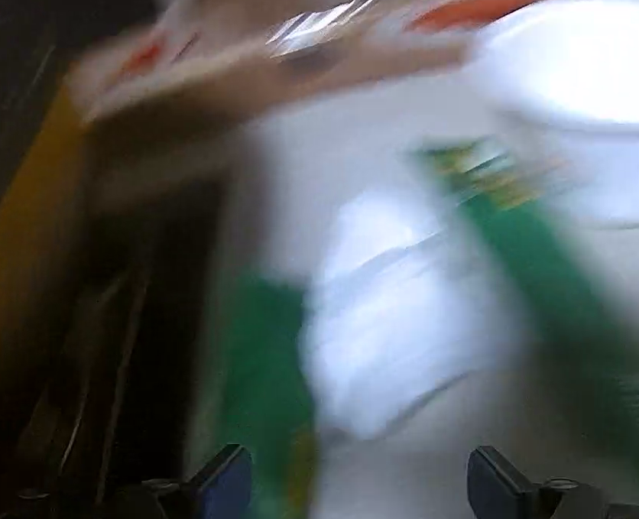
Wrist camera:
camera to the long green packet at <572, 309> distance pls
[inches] About 8.5 in.
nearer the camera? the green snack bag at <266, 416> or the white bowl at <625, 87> That's the green snack bag.
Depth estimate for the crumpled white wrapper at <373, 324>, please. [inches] Roughly 8.9 in from the viewpoint.
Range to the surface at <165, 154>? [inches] I'd estimate 18.3 in.
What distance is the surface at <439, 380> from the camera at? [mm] About 219 mm from the camera.
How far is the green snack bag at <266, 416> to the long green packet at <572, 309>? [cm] 13.3 cm
